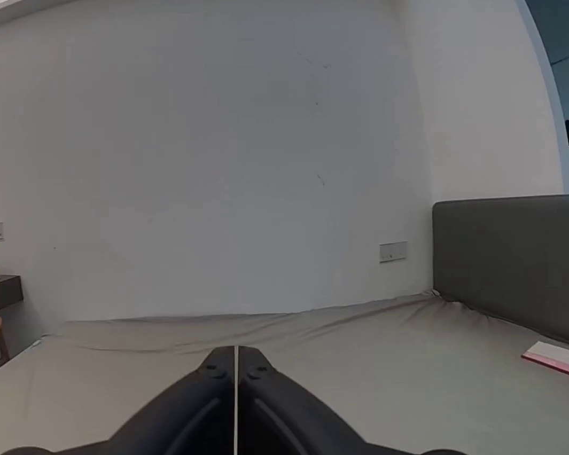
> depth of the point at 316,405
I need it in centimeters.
I'd estimate 7.1 cm.
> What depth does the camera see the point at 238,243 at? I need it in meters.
Somewhere near 1.420 m.
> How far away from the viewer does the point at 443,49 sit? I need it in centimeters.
That's 131.6 cm.
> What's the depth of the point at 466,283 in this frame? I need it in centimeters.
It's roughly 132.9 cm from the lens.
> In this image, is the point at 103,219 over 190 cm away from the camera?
no
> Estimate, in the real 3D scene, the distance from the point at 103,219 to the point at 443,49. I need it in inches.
Estimated: 77.1 in.
